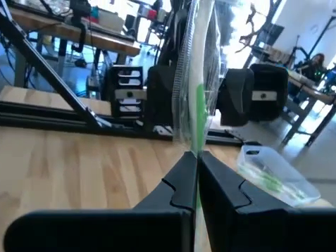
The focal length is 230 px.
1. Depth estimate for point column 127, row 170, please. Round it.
Its depth is about 52 centimeters.
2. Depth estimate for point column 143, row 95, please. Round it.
Its depth is about 24 centimeters.
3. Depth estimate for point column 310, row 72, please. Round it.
Its depth is about 353 centimeters.
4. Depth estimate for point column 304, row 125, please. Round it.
Its depth is about 344 centimeters.
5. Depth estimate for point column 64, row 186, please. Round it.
Its depth is about 43 centimeters.
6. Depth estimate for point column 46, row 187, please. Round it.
Its depth is about 41 centimeters.
